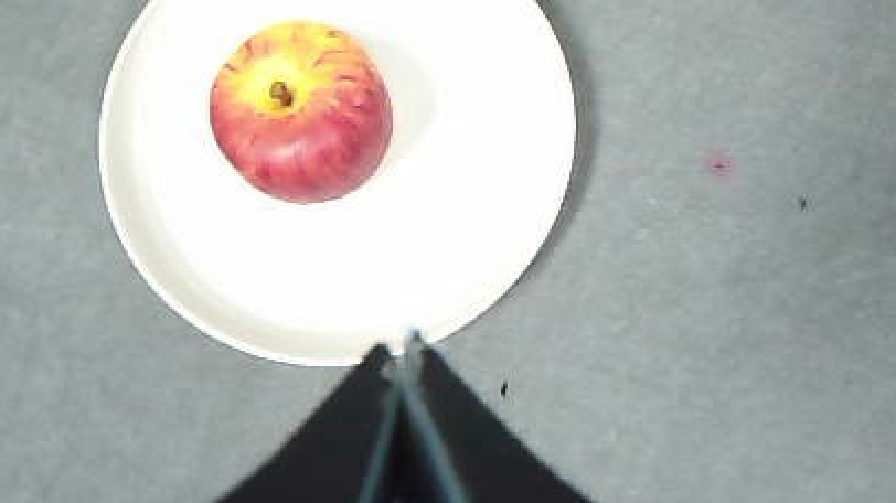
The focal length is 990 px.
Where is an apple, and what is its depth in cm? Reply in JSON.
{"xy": [301, 111], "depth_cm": 38.4}
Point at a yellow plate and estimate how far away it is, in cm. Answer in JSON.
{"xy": [484, 201], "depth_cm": 43.4}
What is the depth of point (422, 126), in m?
0.444
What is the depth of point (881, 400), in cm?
40.5
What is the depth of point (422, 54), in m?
0.450
